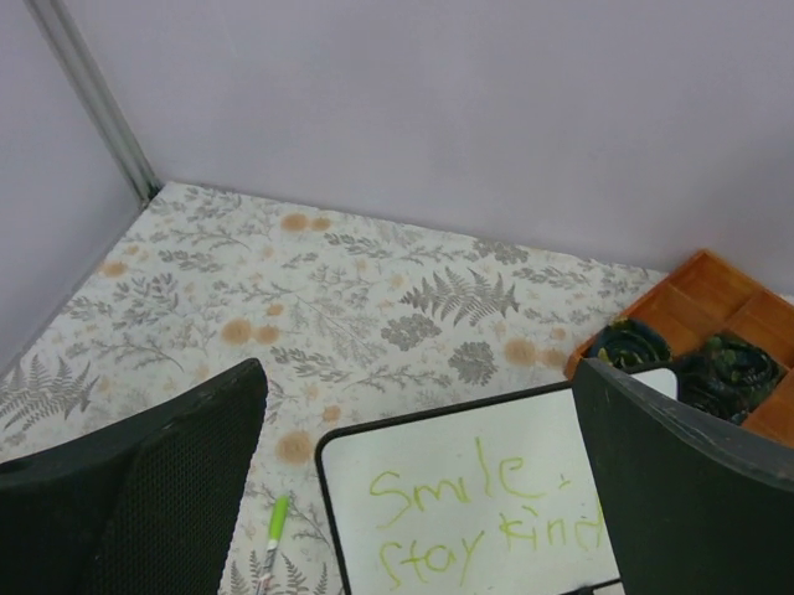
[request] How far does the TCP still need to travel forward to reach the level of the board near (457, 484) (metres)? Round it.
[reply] 0.08 metres
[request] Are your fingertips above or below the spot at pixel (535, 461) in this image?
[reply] above
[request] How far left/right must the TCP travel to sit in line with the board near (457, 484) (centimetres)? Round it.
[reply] right: 3 centimetres
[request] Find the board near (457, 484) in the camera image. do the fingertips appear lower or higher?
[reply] higher
